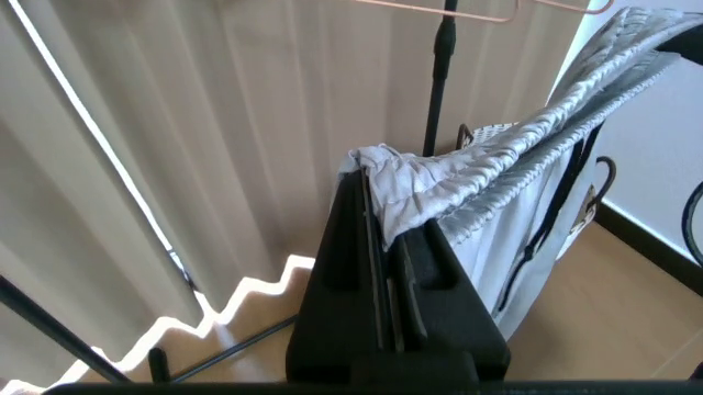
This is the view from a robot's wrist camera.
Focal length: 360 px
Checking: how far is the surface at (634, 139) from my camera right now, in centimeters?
117.3 cm.

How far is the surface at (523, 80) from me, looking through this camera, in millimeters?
1209 mm.

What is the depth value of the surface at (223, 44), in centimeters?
67.7 cm.

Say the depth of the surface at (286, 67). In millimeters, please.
750 mm.

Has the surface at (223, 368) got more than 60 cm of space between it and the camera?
Yes.

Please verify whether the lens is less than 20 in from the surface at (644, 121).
No.

